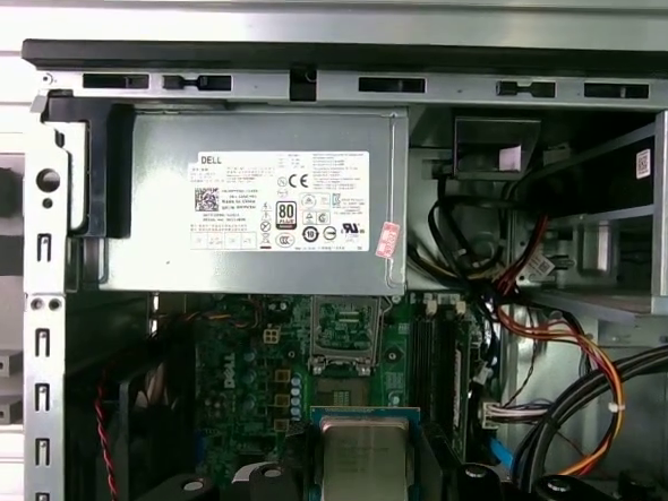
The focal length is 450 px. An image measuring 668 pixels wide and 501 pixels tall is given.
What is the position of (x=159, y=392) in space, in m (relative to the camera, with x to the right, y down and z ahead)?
(-0.096, 0.078, 0.243)

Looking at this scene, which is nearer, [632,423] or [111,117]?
[111,117]

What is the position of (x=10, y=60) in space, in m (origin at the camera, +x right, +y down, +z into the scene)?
(-0.253, -0.149, 0.355)

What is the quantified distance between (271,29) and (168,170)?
7.1cm

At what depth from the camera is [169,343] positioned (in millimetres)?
259

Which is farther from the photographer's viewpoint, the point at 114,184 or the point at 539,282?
the point at 539,282

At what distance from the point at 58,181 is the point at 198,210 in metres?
0.055

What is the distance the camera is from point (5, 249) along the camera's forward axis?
0.324 metres

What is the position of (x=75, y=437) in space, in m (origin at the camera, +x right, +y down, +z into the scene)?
(-0.109, 0.079, 0.186)

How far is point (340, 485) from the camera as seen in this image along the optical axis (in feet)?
0.479

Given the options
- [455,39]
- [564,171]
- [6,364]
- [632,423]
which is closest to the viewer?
[455,39]

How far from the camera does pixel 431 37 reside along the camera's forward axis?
17.9 centimetres

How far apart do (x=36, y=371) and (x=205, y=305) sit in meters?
0.161

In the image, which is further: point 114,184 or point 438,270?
point 438,270

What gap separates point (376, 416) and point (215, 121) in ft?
0.444

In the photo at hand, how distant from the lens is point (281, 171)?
7.56 inches

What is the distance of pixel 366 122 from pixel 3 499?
40.4 cm

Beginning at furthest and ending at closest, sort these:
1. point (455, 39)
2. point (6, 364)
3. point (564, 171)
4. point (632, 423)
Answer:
1. point (632, 423)
2. point (6, 364)
3. point (564, 171)
4. point (455, 39)

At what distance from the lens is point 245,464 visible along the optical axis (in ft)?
1.089

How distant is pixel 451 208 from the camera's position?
339mm

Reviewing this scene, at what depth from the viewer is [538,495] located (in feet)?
0.323

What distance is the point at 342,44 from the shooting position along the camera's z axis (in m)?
0.178

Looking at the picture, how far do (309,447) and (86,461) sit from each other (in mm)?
112
